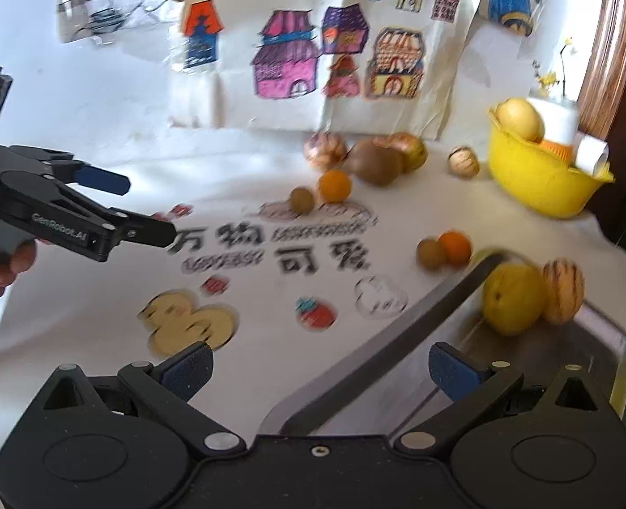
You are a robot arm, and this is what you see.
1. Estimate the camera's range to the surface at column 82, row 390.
Approximately 6.3 centimetres
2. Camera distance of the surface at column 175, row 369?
Approximately 9.2 centimetres
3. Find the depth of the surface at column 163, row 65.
Approximately 31.5 centimetres
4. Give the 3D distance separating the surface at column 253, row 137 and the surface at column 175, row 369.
Approximately 36.2 centimetres
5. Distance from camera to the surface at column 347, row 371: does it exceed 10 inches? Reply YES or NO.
NO
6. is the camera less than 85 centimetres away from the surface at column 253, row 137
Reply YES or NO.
YES
